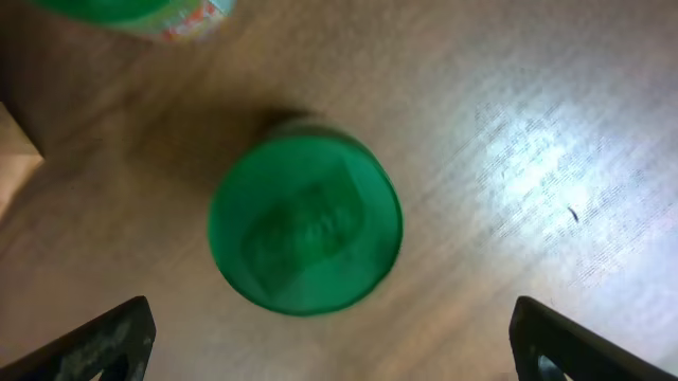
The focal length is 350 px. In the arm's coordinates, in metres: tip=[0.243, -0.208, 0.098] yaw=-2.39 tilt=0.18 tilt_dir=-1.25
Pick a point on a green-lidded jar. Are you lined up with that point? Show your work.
Green-lidded jar: at (304, 229)
Spot straight below the gripper: (330, 271)
Gap right in the picture ≈ -0.009 m
Gap up in the picture ≈ 0.015 m
Picture right, in the arm's axes = (cos(yaw), sin(yaw)) = (cos(-2.39), sin(-2.39)) = (-0.731, -0.683)
Picture up, in the arm's axes = (-sin(yaw), cos(yaw)) = (0.683, -0.731)
Move = gap right × picture right + gap up × picture up = -0.009 × (-0.731, -0.683) + 0.015 × (0.683, -0.731) = (0.017, -0.005) m
Goal = tip + move = (0.243, -0.208) + (0.017, -0.005) = (0.260, -0.213) m
Distance to move = √(0.017² + (-0.005)²) = 0.018 m
Lined up (within 0.02 m)? 0.018 < 0.02, so yes
